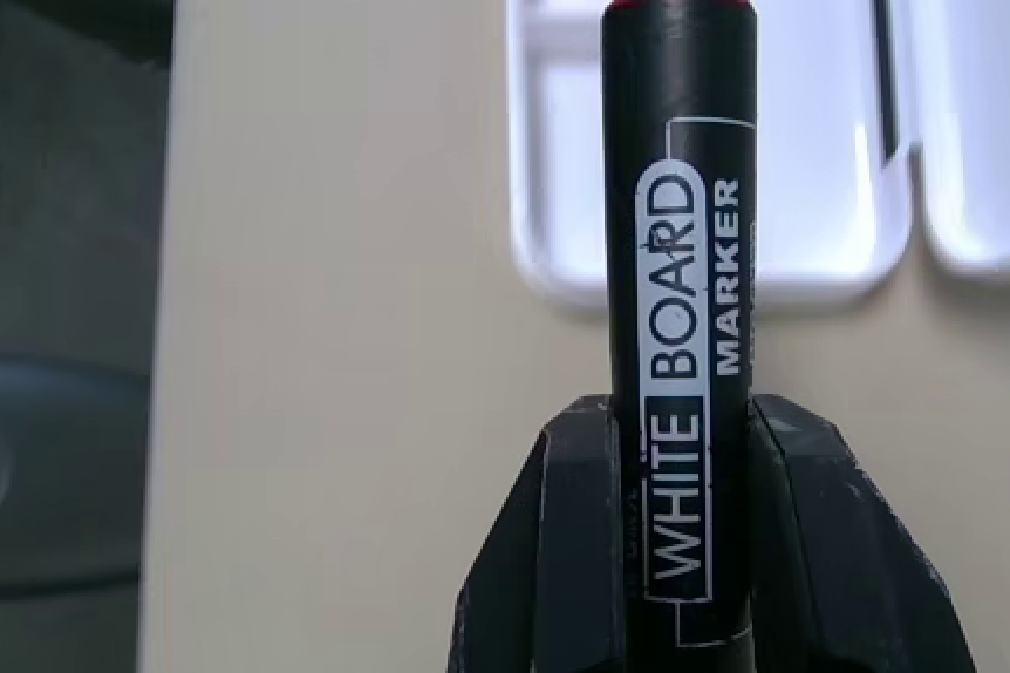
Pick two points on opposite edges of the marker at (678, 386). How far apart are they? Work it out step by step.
Physical size: about 1.5 cm
Edges: (614, 387), (748, 386)
Size in pixels = sqrt((748 - 614)^2 + (387 - 386)^2) = 134 px
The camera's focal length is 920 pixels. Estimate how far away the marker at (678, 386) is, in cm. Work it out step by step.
Depth = focal length * physical size / size in pixels = 920 * 1.5 / 134 = 10.3 cm
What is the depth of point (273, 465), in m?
0.197
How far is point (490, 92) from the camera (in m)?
0.213
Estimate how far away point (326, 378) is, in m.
0.201
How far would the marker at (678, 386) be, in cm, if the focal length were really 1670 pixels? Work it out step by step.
Depth = focal length * physical size / size in pixels = 1670 * 1.5 / 134 = 18.7 cm
